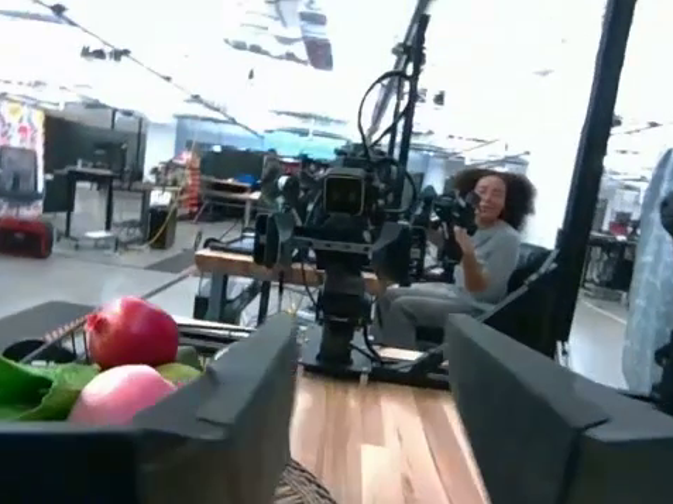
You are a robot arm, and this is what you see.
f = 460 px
end effector tip to the woven round dish at (299, 484) distance = 423 mm.
lateral correction for the red pomegranate = Left.
TCP approach distance the red pomegranate = 276 mm.
